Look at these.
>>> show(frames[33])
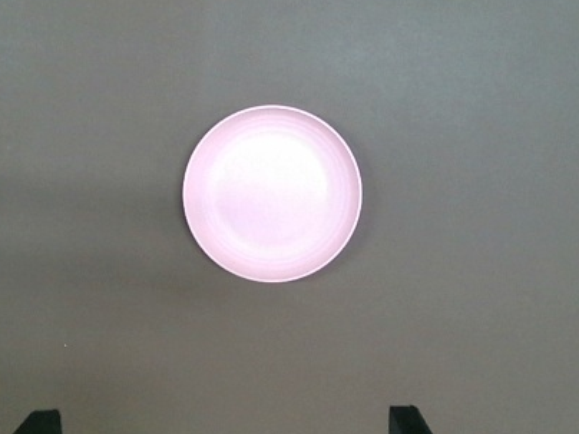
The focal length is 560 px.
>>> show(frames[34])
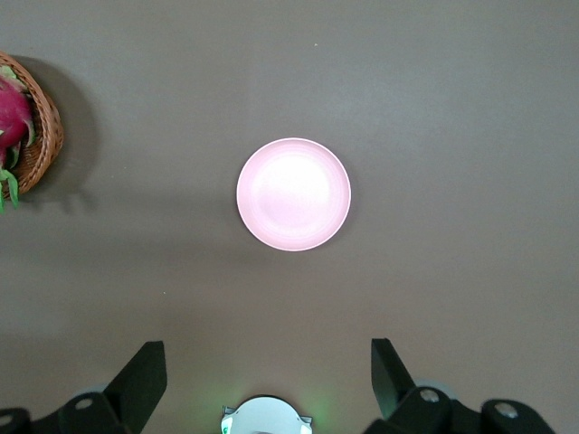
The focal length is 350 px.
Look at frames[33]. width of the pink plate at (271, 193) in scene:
197 mm
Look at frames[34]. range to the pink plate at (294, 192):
614 mm
